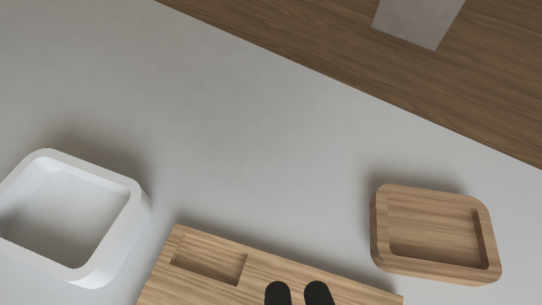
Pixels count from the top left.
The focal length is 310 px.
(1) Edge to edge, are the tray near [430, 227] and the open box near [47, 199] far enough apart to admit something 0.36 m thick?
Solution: No.
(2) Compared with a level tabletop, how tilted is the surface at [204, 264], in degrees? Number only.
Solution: 0
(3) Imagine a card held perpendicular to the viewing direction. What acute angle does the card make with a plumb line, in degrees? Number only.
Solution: 58
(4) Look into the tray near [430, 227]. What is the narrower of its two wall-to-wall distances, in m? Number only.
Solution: 0.05
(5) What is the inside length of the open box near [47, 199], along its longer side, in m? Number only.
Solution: 0.09
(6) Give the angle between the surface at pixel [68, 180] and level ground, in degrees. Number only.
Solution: 0
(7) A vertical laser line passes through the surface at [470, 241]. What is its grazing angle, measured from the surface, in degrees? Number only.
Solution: 90
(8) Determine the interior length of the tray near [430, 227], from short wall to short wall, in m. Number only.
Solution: 0.07
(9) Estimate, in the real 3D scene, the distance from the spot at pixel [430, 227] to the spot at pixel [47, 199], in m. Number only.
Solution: 0.31
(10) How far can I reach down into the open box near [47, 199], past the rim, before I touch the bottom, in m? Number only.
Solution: 0.02
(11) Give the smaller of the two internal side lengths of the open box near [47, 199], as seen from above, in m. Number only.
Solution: 0.06
